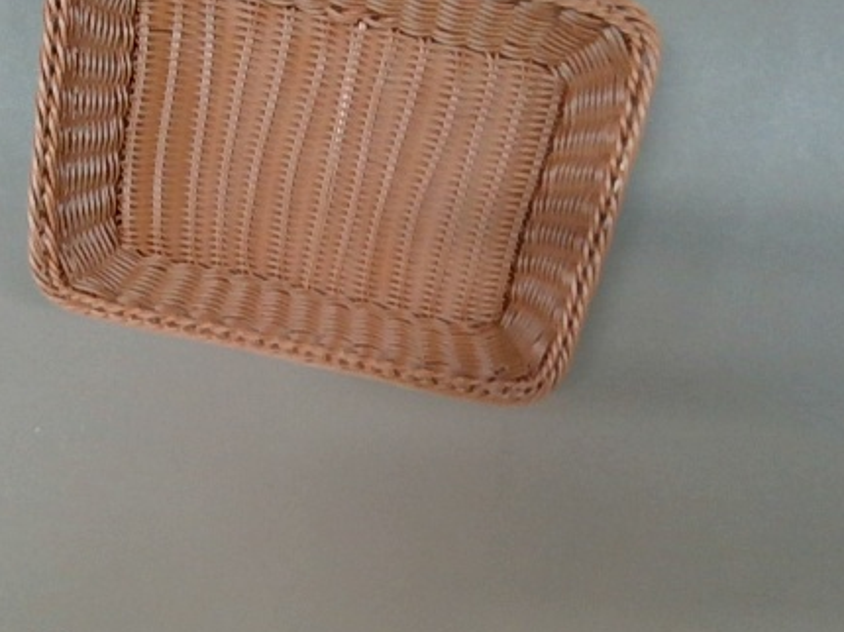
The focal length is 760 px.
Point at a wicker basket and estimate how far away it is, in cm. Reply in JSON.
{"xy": [338, 146], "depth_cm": 49.8}
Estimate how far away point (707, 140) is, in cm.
49.8
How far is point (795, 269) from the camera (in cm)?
52.4
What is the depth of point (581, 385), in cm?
55.3
